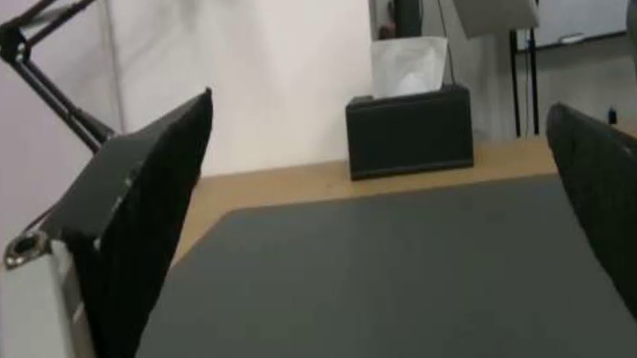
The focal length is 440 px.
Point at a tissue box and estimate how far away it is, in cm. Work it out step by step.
Location: (415, 133)
Endpoints: (348, 139), (470, 124)
Apparent size = √((470 - 348)² + (139 - 124)²) = 123 px
Physical size ≈ 19.7 cm
Depth = focal length × physical size / apparent size = 440 × 19.7 / 123 = 70.5 cm
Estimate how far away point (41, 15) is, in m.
0.73
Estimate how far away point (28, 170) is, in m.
0.91
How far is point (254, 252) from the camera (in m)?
0.51
